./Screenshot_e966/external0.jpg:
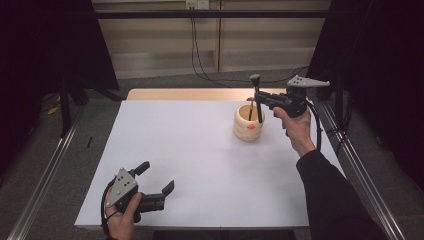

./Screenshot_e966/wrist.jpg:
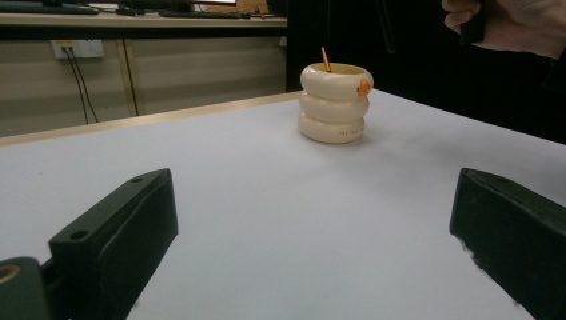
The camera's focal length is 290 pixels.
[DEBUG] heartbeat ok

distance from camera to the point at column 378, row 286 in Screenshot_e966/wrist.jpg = 21 cm
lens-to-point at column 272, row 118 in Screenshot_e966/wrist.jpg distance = 50 cm
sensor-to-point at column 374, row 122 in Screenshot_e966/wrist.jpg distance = 51 cm
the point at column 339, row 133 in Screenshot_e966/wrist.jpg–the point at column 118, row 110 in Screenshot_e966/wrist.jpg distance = 137 cm
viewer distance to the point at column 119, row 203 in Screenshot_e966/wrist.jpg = 7 cm
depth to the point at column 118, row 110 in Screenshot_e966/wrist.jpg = 142 cm
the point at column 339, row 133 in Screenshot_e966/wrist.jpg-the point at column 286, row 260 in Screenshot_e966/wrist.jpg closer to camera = the point at column 286, row 260 in Screenshot_e966/wrist.jpg
